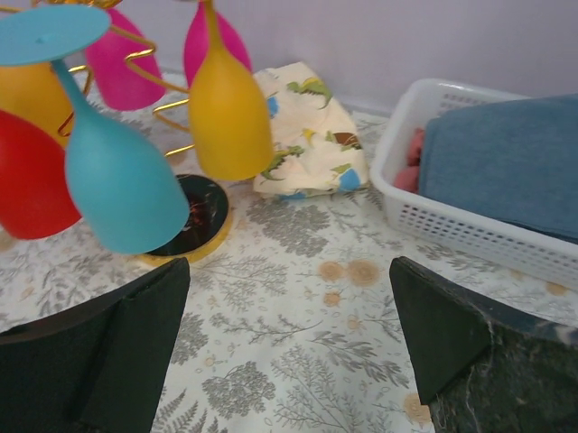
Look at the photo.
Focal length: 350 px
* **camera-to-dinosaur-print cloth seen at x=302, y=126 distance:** 57 cm
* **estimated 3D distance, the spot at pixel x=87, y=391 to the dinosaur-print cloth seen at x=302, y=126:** 53 cm
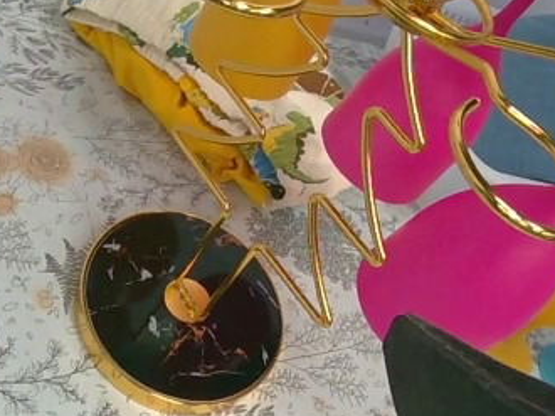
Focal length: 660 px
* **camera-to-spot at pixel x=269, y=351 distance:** 47 cm
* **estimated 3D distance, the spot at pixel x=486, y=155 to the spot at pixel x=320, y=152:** 23 cm
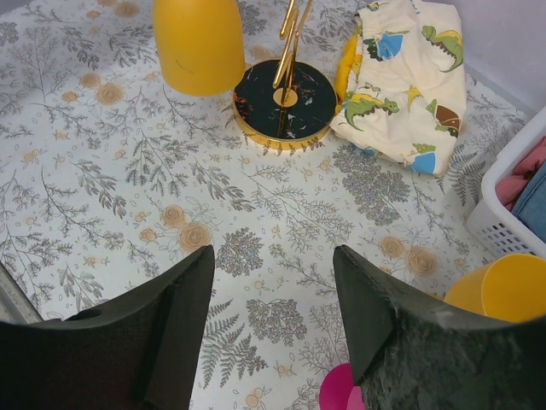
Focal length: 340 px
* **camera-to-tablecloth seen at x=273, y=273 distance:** 40 cm
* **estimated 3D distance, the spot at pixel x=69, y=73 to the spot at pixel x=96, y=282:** 33 cm
